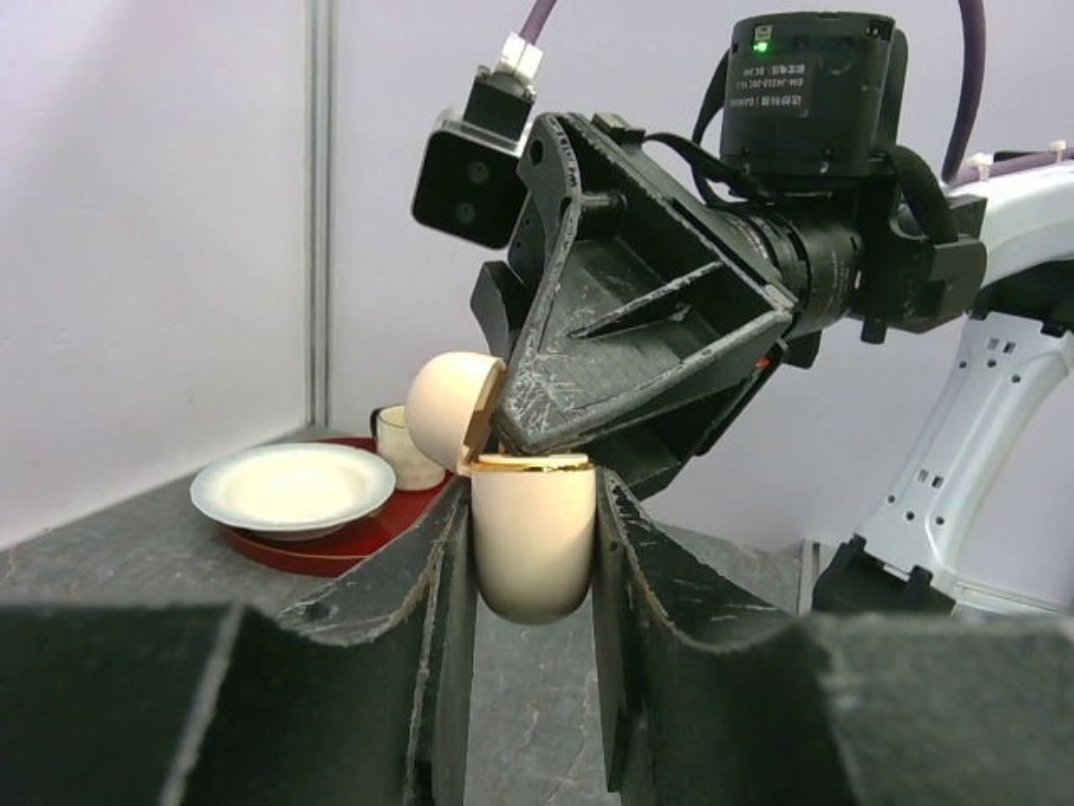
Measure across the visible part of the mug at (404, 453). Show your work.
True size ~ 11.3 cm
Edge pixels: (378, 410), (426, 489)
Apparent size = sqrt((426 - 378)**2 + (489 - 410)**2) = 92 px
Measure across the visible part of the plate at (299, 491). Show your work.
True size ~ 20.3 cm
Edge pixels: (192, 491), (393, 491)
Apparent size = 393 - 192 = 201 px
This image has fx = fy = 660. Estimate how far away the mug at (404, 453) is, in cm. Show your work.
Depth = focal length * true size / apparent size = 660 * 11.3 / 92 = 81.1 cm
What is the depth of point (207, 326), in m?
0.816
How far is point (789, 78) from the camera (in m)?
0.225
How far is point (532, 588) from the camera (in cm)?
10.8
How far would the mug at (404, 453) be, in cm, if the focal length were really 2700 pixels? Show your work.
Depth = focal length * true size / apparent size = 2700 * 11.3 / 92 = 331.6 cm
